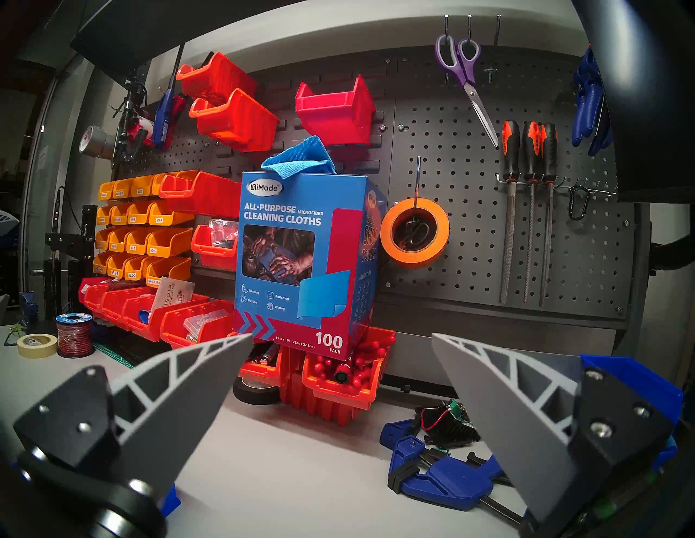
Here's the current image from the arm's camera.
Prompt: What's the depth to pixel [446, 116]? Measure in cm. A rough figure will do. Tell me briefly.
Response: Approximately 46 centimetres.

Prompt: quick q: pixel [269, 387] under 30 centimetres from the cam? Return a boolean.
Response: False

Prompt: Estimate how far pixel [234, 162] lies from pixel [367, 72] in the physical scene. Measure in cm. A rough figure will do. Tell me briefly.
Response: approx 36 centimetres

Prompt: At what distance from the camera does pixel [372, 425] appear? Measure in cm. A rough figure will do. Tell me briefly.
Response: I'd say 43 centimetres.

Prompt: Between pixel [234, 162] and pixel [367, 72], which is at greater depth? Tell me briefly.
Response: Pixel [234, 162] lies farther out.

